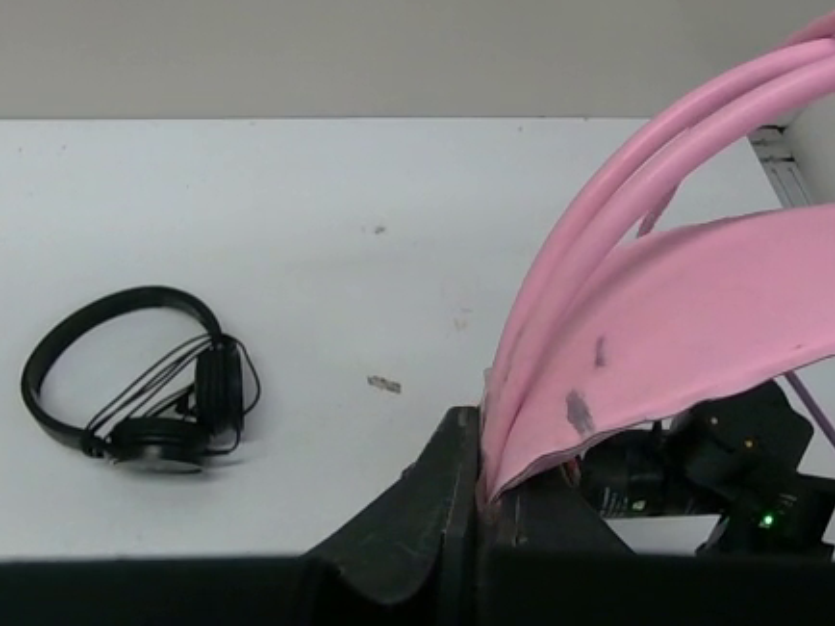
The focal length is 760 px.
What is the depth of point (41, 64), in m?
0.638
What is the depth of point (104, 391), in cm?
59.7
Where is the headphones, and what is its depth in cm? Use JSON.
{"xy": [149, 440], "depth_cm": 53.2}
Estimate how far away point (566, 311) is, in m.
0.121
